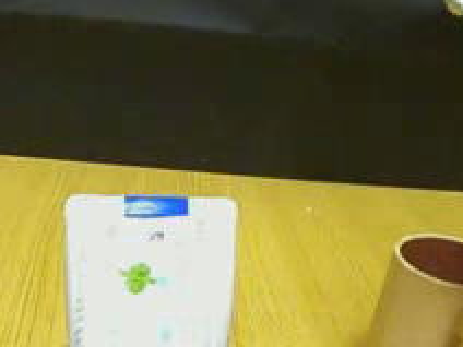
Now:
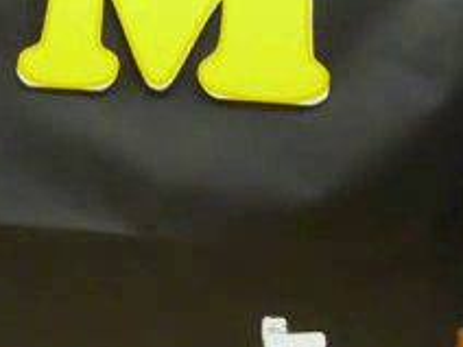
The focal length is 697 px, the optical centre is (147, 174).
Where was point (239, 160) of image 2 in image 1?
out of view
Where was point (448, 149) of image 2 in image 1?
out of view
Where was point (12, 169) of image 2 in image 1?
out of view
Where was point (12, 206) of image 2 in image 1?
[116, 8]
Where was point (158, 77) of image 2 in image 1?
out of view
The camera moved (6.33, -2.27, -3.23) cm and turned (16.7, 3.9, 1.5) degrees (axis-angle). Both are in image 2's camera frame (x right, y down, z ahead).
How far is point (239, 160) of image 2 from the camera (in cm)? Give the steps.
In image 1: out of view, so can't triangulate
Estimated depth ≈ 75.5 cm
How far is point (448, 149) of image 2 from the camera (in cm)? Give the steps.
In image 1: out of view, so can't triangulate
Estimated depth ≈ 75.9 cm
